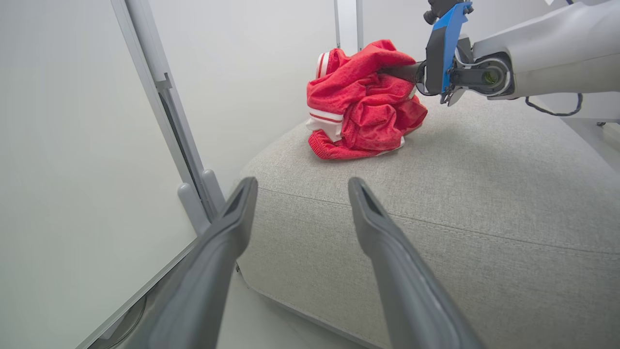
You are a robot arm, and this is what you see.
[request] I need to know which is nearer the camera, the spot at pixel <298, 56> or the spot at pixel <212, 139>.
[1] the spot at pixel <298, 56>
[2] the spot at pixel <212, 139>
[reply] [2]
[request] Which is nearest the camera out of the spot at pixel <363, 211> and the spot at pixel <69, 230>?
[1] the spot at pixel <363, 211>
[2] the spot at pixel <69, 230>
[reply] [1]
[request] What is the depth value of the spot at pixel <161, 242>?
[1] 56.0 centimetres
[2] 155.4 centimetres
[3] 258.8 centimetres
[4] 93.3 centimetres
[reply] [1]
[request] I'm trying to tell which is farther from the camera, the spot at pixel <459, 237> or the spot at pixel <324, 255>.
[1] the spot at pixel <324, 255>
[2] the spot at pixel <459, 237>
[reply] [1]
